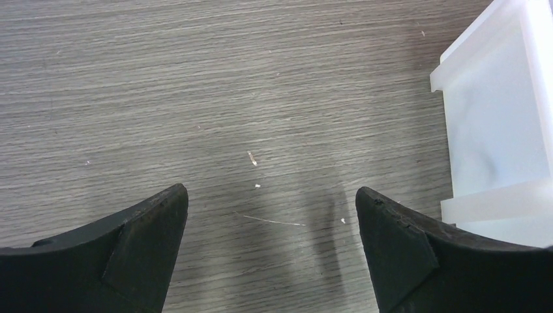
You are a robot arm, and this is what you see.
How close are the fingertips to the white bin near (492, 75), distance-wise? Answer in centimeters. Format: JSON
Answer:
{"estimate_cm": 13.0}
